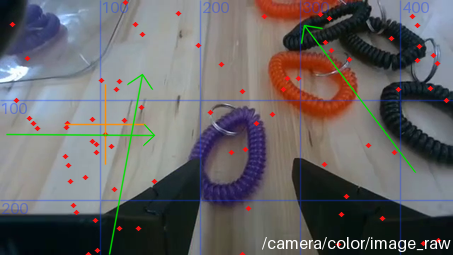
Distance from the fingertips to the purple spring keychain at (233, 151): thirty millimetres.
